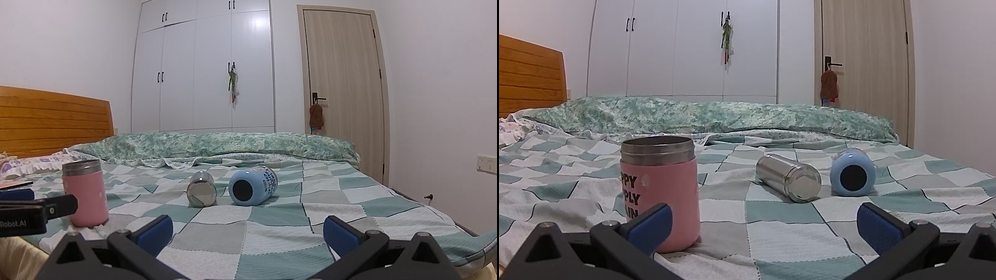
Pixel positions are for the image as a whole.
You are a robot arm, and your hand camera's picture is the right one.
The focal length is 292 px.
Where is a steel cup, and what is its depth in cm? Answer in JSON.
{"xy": [788, 177], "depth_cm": 44.9}
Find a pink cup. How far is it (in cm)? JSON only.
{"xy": [660, 190], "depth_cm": 24.9}
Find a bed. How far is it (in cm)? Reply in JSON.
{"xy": [797, 236], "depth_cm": 30.4}
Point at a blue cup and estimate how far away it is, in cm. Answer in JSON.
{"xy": [851, 172], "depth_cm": 46.1}
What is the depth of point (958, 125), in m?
1.72
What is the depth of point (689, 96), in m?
2.23
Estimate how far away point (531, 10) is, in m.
1.34
